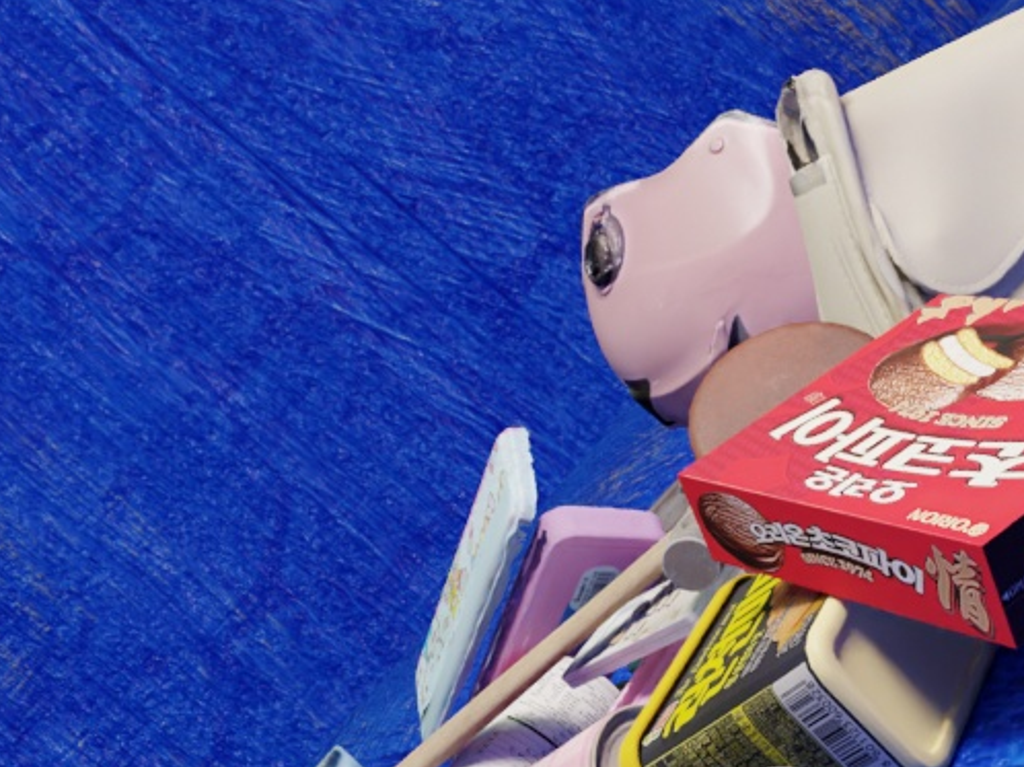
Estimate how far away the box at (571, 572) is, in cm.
107.2
